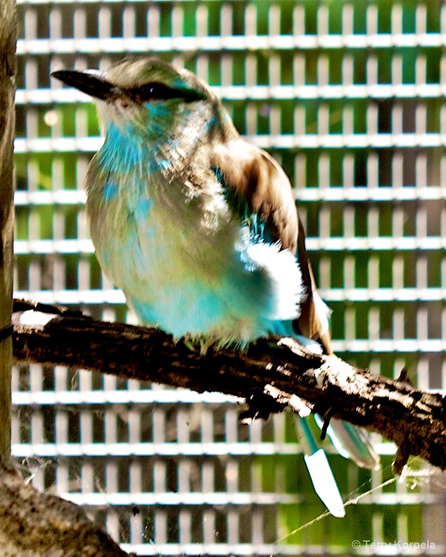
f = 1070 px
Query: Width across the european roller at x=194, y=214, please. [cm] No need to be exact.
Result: About 10 cm, judging by the image.
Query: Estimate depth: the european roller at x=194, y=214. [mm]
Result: About 514 mm from the camera.
